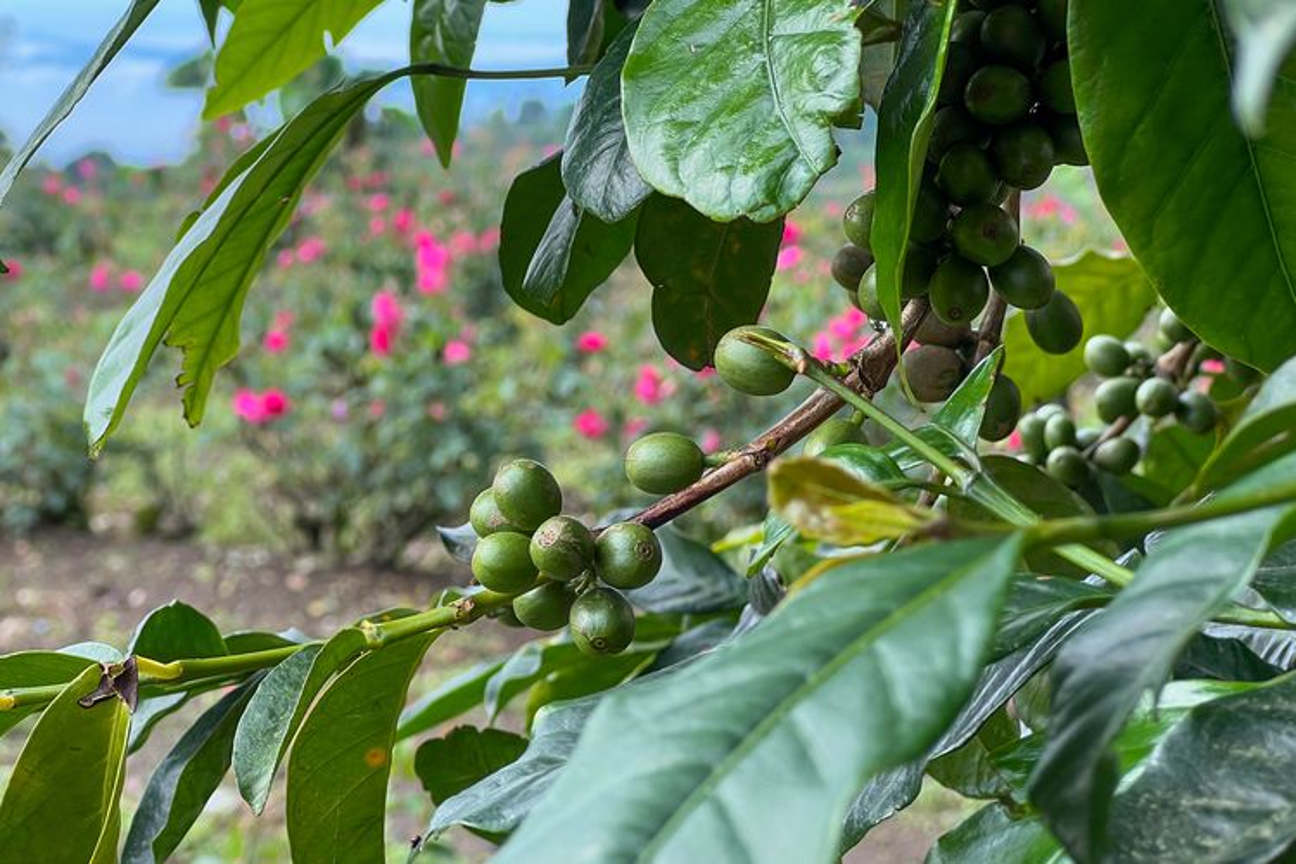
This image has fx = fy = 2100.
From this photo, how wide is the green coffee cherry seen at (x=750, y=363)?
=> about 1.4 cm
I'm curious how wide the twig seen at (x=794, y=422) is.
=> about 0.5 cm
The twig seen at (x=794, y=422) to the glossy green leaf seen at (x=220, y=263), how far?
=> about 14.6 cm
